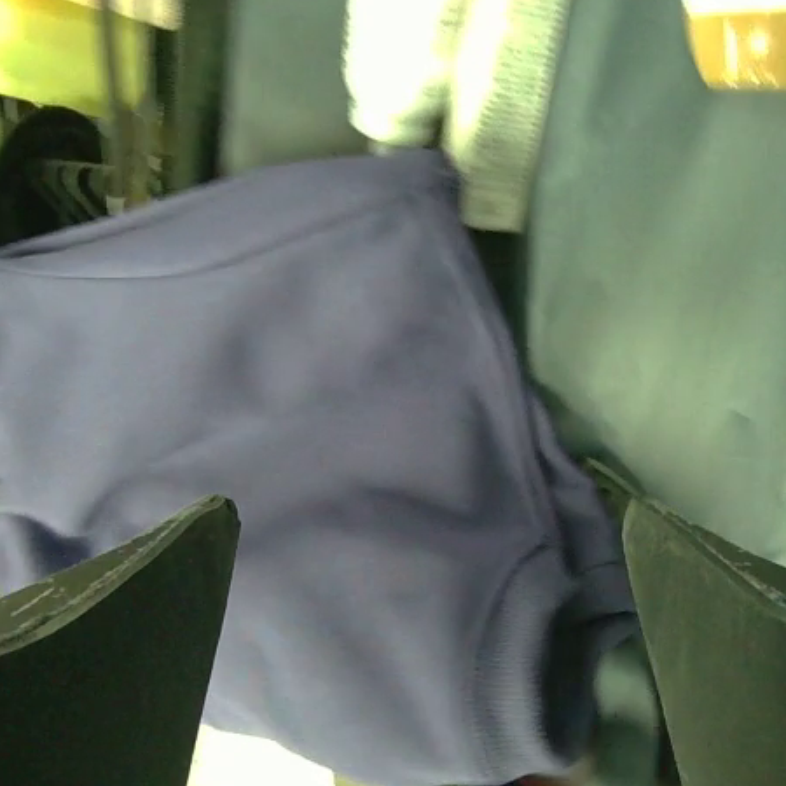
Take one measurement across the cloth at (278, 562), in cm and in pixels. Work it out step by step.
Physical span ≈ 24.1 cm
Edges: (184, 194), (332, 769)
Apparent span = √((332 - 184)² + (769 - 194)²) = 594 px
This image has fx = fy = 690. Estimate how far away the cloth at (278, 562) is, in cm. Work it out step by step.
Depth = focal length × physical span / apparent span = 690 × 24.1 / 594 = 28.0 cm
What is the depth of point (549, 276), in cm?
30.5
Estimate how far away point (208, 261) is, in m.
0.283
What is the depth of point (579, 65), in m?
0.276
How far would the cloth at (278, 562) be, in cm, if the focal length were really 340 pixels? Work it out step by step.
Depth = focal length × physical span / apparent span = 340 × 24.1 / 594 = 13.8 cm
